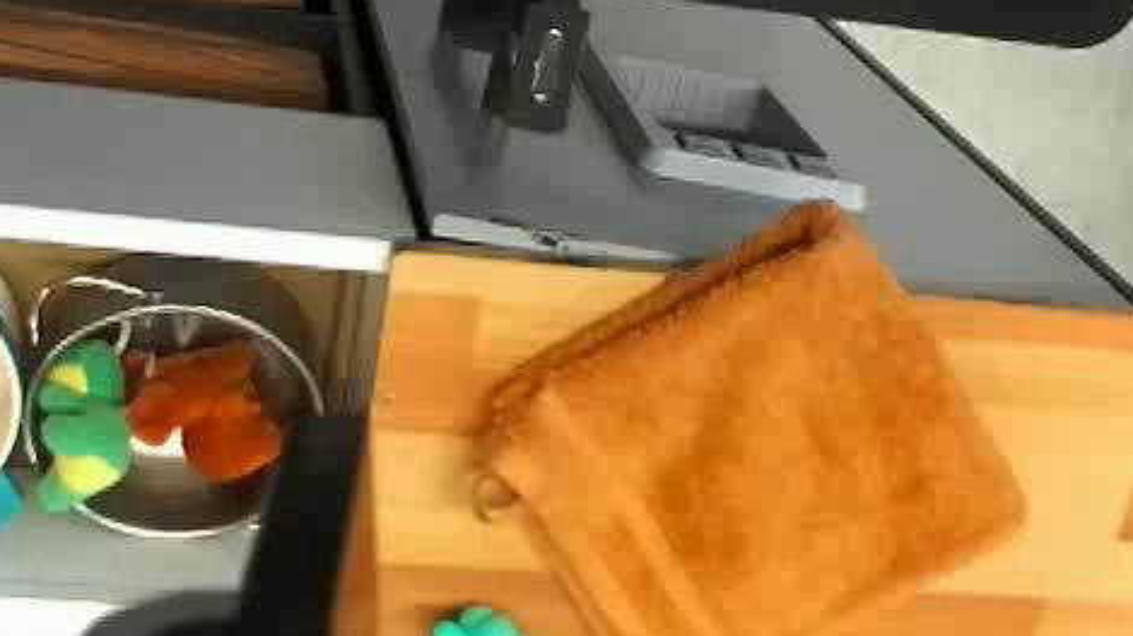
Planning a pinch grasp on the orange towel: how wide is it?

around 17.8 centimetres

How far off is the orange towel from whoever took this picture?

around 69.1 centimetres

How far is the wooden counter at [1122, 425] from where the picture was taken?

around 73.6 centimetres

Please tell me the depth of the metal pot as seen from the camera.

around 74.7 centimetres

